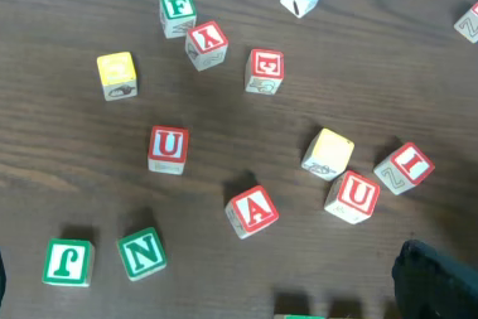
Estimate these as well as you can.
[request] If a visual-servo error is the block at <250, 208>'s pixel position minus the plain cube at <326, 159>'s, does the x part of that error point left or right?
A: right
B: left
[reply] B
[request] In image pixels, stepping by dx = x of the plain cube at <326, 159> minus x of the block at <250, 208> moves you which way, left or right?
A: right
B: left
[reply] A
[request] If the gripper ignored the item closer to the image's bottom edge, which of the baseball-face cube at <206, 44> or the plain cube at <326, 159> would it pick?
A: the plain cube
B: the baseball-face cube
[reply] B
[request] With pixel rows counted downward from the top edge, which has the smaller row number, the block at <250, 208> or the baseball-face cube at <206, 44>?
A: the baseball-face cube
B: the block
[reply] A
